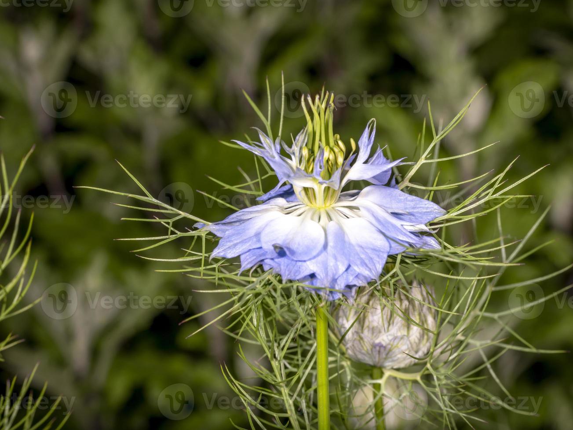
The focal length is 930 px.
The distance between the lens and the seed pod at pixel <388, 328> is 168 mm.
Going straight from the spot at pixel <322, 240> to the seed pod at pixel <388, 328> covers 26 mm.
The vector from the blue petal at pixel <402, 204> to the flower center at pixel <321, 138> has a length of 20 mm.
